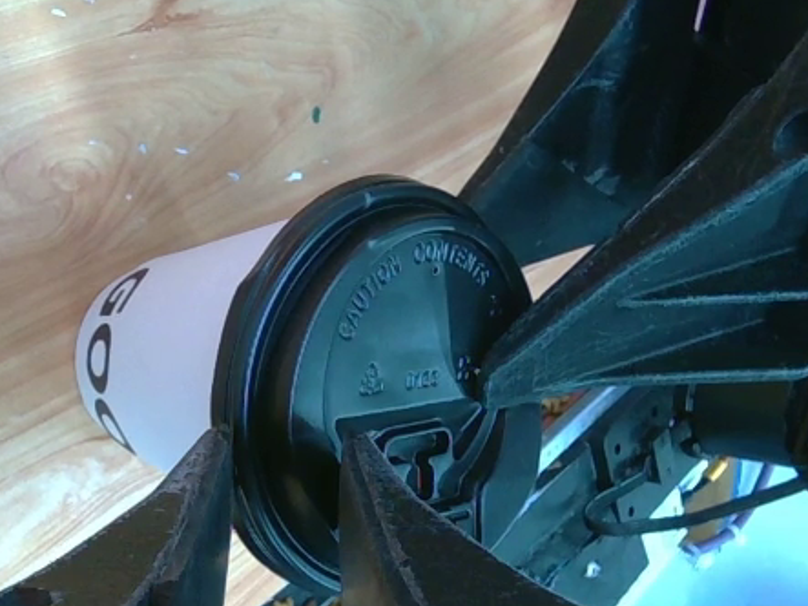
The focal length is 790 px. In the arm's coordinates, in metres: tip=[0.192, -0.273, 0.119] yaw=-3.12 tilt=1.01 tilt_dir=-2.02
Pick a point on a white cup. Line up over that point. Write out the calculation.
White cup: pixel (150, 334)
Where the gripper would land: (284, 448)
Offset right in the picture ≈ -0.002 m
Offset up in the picture ≈ 0.020 m
Picture right, in the arm's axes = (cos(yaw), sin(yaw)) = (cos(-3.12), sin(-3.12)) = (-1.000, -0.022)
Picture up, in the arm's axes = (-sin(yaw), cos(yaw)) = (0.022, -1.000)
Move = offset right × picture right + offset up × picture up = -0.002 × (-1.000, -0.022) + 0.020 × (0.022, -1.000) = (0.002, -0.020) m
Goal = tip + move = (0.192, -0.273) + (0.002, -0.020) = (0.194, -0.293) m
Distance to move = √(0.002² + (-0.020)²) = 0.02010 m
Lined up to begin with (within 0.02 m)? 0.02010 ≥ 0.02, so no
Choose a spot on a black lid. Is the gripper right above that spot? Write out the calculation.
Black lid: pixel (382, 294)
Where the gripper would land: (284, 448)
Offset right in the picture ≈ 0.020 m
Offset up in the picture ≈ 0.030 m
Picture right, in the arm's axes = (cos(yaw), sin(yaw)) = (cos(-3.12), sin(-3.12)) = (-1.000, -0.022)
Picture up, in the arm's axes = (-sin(yaw), cos(yaw)) = (0.022, -1.000)
Move = offset right × picture right + offset up × picture up = 0.020 × (-1.000, -0.022) + 0.030 × (0.022, -1.000) = (-0.019, -0.030) m
Goal = tip + move = (0.192, -0.273) + (-0.019, -0.030) = (0.173, -0.303) m
Distance to move = √((-0.019)² + (-0.030)²) = 0.036 m
Lined up (within 0.02 m)? 0.036 ≥ 0.02, so no
